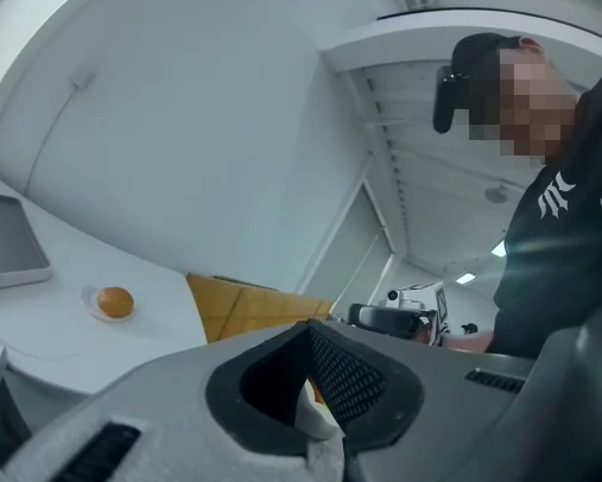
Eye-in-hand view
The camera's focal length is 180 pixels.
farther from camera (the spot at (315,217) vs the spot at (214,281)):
spot at (315,217)
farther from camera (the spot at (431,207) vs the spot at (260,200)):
spot at (431,207)
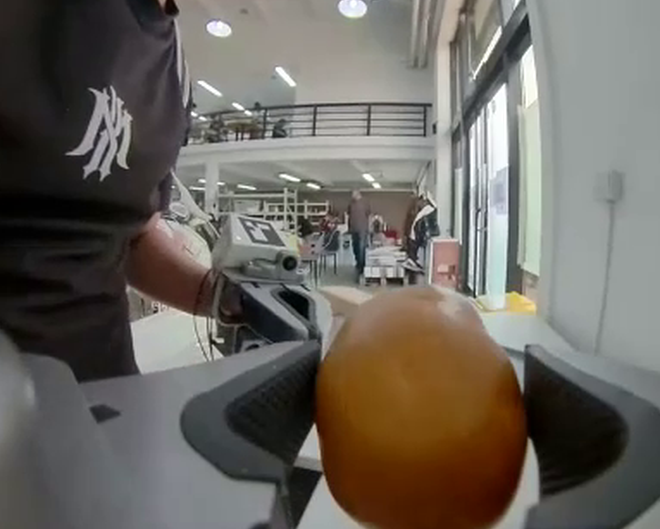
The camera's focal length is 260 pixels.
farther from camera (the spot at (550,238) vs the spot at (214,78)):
spot at (214,78)
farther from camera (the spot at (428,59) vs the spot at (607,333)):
spot at (428,59)
